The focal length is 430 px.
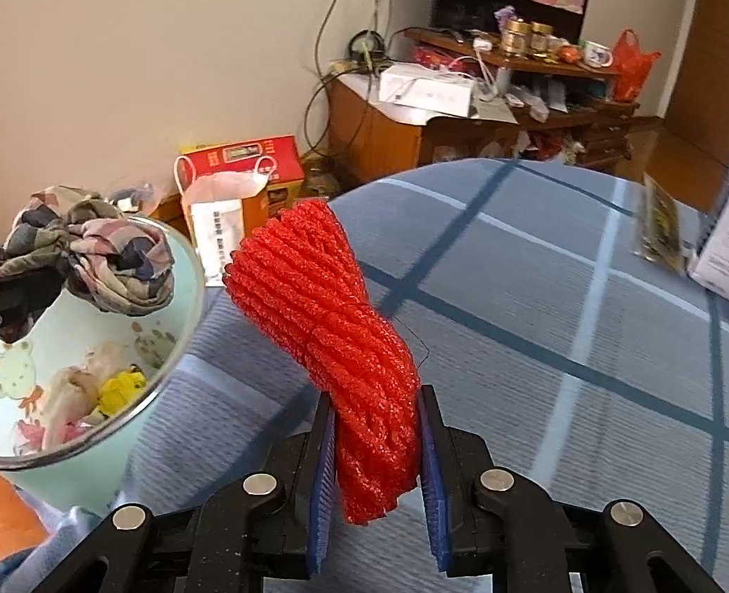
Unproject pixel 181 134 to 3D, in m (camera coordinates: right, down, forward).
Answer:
(-0.571, -0.503, 1.199)

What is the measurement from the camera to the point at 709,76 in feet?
7.899

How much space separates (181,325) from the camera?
349 millimetres

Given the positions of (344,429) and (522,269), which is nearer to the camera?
(344,429)

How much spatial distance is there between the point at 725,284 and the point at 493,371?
0.810 feet

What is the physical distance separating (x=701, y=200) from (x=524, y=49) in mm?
1755

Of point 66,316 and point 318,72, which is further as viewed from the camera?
point 318,72

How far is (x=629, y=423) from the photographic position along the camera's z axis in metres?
0.189

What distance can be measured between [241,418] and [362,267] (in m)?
0.117

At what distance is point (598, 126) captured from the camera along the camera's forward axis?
1.599 metres

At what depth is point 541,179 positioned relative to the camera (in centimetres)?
36.1

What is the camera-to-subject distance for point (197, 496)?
0.141 m

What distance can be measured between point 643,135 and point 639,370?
3.412 meters

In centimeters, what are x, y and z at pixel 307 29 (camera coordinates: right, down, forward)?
(-18.5, -85.5, 119.3)

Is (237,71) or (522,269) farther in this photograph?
(237,71)

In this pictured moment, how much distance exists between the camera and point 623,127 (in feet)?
5.720

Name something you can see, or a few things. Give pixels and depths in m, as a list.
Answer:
- bed [621, 394]: 0.203 m

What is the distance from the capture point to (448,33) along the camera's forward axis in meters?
1.286
